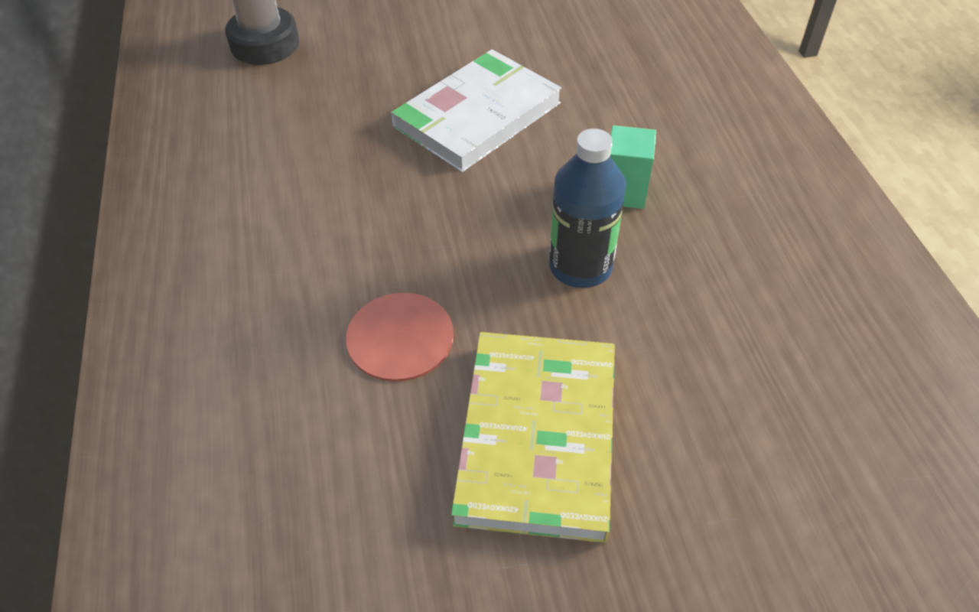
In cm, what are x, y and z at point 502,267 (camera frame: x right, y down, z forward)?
(1.4, -3.9, 82.8)

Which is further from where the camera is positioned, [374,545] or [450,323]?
[450,323]

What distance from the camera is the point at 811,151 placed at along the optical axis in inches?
36.70

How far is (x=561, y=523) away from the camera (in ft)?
2.075

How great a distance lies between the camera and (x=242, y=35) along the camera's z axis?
1.033 m

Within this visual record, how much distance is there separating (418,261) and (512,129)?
0.728ft

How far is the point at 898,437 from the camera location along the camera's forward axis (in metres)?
0.700

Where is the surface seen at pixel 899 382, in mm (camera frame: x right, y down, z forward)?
(372, 69, 736)

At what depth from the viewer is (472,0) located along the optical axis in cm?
114.1

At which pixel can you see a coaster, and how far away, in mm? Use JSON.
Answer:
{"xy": [399, 336], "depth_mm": 770}

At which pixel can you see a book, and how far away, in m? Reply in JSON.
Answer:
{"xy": [476, 109], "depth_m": 0.952}

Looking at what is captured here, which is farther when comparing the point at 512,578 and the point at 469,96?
the point at 469,96

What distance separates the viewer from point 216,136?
964mm

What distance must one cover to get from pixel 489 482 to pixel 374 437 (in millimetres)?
116

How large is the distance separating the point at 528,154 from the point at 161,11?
592 mm

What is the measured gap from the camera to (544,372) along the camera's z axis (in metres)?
0.721

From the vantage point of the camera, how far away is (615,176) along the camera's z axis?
2.372 feet

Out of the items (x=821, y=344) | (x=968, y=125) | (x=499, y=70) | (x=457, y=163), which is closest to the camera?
(x=821, y=344)

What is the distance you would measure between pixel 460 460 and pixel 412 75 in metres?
0.563
